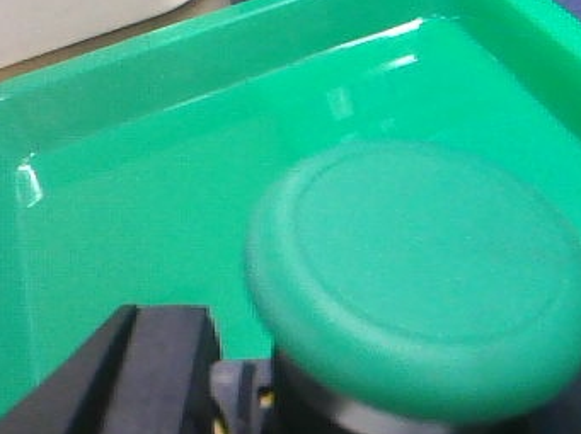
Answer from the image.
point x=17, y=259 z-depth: 33.2 centimetres
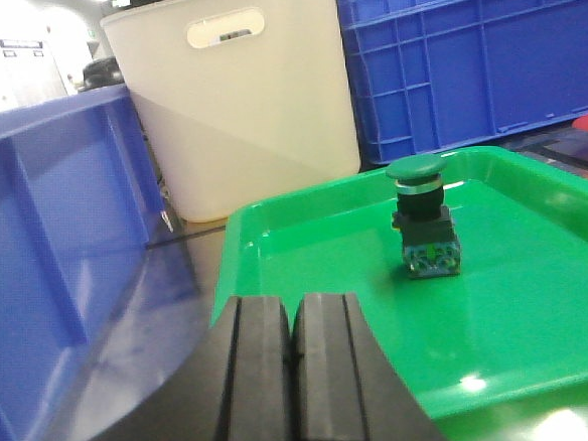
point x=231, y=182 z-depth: 53.5 centimetres
